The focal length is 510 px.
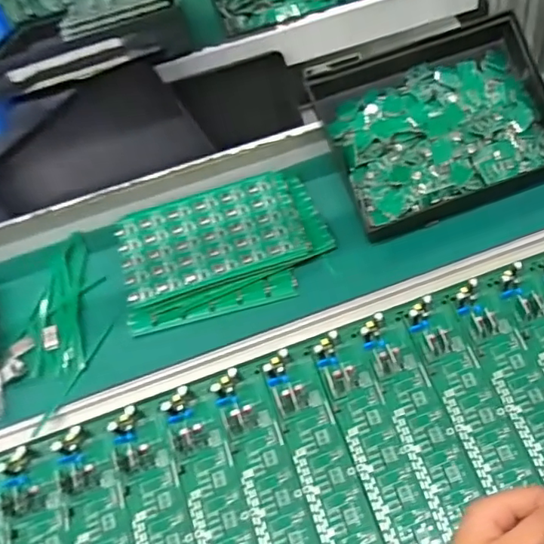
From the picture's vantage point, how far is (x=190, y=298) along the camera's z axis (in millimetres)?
531

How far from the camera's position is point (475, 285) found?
18.59 inches

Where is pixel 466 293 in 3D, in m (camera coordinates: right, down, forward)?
(0.184, 0.017, 0.469)

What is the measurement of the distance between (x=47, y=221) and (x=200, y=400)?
248 mm

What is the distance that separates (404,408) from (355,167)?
246 millimetres

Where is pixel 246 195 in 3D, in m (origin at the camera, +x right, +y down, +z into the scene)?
(-0.018, -0.070, 0.577)

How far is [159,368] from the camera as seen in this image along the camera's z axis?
0.525m

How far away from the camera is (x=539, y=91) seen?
0.545 metres

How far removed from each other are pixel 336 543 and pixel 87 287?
35.8cm

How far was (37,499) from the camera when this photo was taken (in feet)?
1.532

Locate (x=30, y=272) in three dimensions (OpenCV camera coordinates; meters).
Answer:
(-0.228, 0.011, 0.602)

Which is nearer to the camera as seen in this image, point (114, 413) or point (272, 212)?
point (114, 413)

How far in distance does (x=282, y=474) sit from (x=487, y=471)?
17.7 cm

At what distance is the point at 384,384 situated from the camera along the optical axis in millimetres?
448

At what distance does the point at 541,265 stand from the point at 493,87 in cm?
19.5

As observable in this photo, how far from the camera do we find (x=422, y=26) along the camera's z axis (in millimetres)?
719

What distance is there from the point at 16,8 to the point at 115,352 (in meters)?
0.572

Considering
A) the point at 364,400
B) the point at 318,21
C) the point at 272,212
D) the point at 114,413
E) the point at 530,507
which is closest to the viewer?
the point at 530,507

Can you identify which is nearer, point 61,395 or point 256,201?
point 61,395

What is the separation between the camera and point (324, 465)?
0.420m

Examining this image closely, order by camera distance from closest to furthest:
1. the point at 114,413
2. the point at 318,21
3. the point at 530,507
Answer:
1. the point at 530,507
2. the point at 114,413
3. the point at 318,21

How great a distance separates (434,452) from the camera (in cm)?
39.9

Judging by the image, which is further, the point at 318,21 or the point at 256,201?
the point at 318,21
